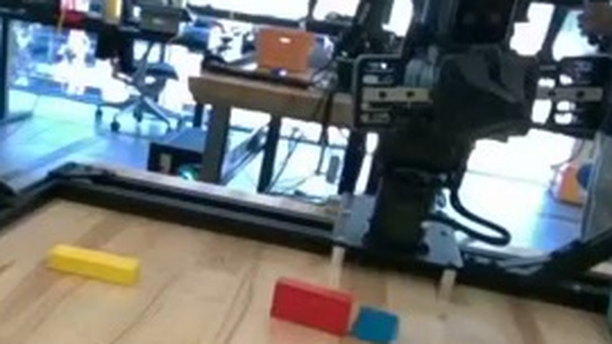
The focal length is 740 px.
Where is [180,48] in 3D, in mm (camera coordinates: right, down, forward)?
(-756, -729, 4413)

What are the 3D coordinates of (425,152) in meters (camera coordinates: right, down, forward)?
(0.106, -0.016, 0.732)

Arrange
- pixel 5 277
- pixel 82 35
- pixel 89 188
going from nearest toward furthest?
1. pixel 5 277
2. pixel 89 188
3. pixel 82 35

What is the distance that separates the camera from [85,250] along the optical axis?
606 mm

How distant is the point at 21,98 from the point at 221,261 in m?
4.46

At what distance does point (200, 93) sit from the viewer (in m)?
2.10

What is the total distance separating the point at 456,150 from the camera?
72.5 cm

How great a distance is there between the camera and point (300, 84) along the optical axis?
2.19 m

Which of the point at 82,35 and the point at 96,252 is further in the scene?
the point at 82,35

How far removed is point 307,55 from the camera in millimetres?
2464

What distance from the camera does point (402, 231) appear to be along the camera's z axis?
762 mm

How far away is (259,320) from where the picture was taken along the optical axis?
1.900 ft

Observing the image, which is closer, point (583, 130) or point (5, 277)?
point (5, 277)

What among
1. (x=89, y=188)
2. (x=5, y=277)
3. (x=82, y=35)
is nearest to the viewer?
(x=5, y=277)

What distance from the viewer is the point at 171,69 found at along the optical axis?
4382mm

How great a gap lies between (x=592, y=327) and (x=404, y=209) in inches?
7.73

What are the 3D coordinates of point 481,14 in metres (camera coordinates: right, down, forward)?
(0.124, -0.114, 0.599)

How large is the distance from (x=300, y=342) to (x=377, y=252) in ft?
0.70

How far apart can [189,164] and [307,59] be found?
66.1cm

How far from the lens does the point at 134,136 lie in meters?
4.62

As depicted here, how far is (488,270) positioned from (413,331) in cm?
16.8

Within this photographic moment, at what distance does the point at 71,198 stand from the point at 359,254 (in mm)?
313

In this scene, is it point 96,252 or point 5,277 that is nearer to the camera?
point 5,277
